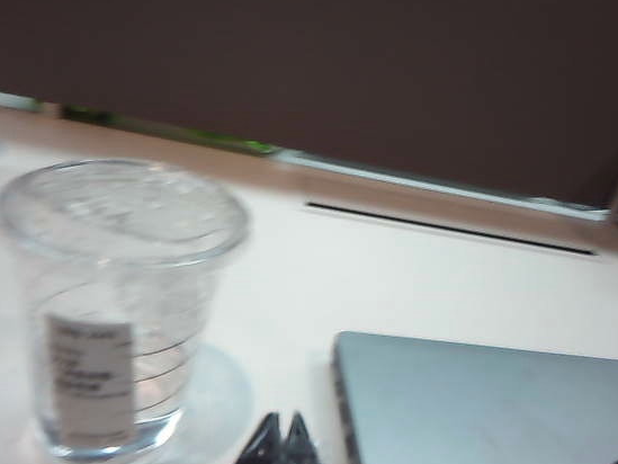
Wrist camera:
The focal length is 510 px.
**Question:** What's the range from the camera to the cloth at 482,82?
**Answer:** I'd need a view that shows the cloth, and this one doesn't.

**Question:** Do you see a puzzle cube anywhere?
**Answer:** No

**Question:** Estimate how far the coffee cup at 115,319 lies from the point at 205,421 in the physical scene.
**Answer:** 4.4 inches

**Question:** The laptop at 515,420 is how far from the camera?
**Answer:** 11.4 inches

